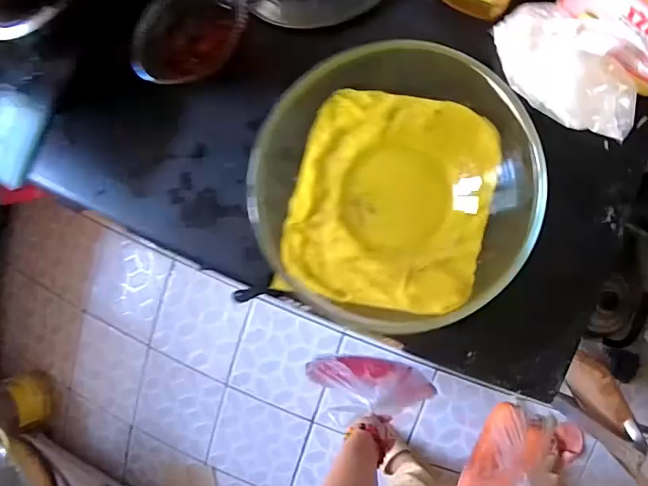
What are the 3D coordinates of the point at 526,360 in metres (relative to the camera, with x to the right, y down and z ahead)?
(0.192, 0.114, 0.433)

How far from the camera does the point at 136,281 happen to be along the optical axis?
1264 mm

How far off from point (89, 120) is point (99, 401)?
3.368ft

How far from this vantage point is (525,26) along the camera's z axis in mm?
403

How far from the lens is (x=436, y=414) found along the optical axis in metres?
1.137

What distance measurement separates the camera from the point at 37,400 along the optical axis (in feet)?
4.285

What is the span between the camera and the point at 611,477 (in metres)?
1.079

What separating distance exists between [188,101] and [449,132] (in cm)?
27.0

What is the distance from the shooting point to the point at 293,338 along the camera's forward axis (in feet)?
4.070

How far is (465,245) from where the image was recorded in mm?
433

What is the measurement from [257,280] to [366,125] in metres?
0.180

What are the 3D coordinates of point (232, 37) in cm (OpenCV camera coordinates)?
(-10.9, -21.5, 48.6)

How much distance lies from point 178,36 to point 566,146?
43.1cm

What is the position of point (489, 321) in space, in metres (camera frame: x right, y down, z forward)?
(0.155, 0.075, 0.439)

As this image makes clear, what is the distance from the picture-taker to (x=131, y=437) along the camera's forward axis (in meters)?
1.265

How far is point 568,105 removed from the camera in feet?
1.381
